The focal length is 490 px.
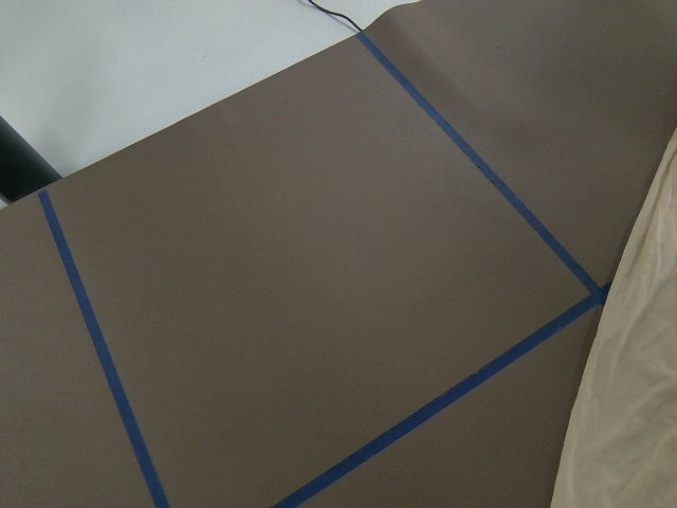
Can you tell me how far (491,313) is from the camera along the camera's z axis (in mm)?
434

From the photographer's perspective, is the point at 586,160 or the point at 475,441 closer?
the point at 475,441

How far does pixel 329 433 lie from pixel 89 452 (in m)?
0.20

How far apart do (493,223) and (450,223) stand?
41 millimetres

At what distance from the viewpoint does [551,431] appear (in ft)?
1.28

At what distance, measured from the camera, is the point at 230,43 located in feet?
2.45

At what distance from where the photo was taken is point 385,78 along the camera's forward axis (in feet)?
1.83

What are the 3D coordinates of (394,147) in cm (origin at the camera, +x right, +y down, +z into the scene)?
(5.8, -11.5, 51.8)

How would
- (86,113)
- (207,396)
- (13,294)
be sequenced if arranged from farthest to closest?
(86,113), (13,294), (207,396)

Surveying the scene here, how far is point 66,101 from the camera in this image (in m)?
0.72

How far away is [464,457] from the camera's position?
38.6 cm

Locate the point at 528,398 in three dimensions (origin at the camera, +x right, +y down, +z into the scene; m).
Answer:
(0.154, 0.116, 0.402)

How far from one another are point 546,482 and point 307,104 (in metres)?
0.43

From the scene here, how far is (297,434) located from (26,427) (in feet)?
0.77

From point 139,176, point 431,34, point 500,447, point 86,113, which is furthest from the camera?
point 86,113

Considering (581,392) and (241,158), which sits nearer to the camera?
(581,392)

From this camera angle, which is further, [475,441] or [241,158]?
[241,158]

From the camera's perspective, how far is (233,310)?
0.45 metres

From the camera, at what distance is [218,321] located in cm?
44.8

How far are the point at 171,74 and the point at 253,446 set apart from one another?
0.56 m

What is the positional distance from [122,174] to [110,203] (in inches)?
1.47

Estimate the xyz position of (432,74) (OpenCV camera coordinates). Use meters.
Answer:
(0.105, -0.206, 0.557)

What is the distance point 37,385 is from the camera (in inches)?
17.03
